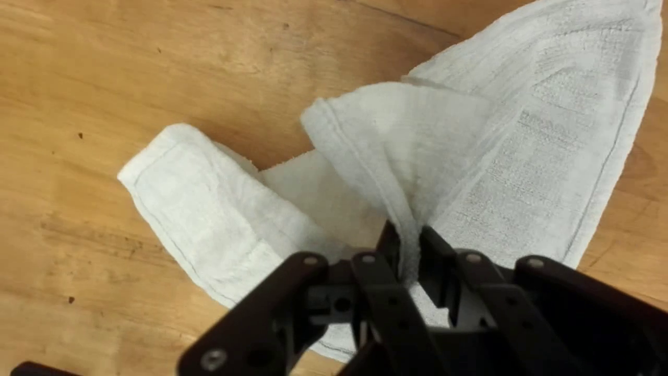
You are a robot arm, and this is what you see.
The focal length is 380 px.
Point x=521, y=343 is at a depth of 8.2 cm.
Looking at point x=371, y=268 and point x=552, y=343, the one further back is point x=371, y=268.
From where the picture was taken, point x=30, y=33 is about 29.9 cm away.
Judging by eye, point x=126, y=97 is 30.5 cm from the camera.
From the lens, point x=320, y=35 is about 29.6 cm away.
Point x=632, y=157 lies at roughly 30.7 cm from the camera.
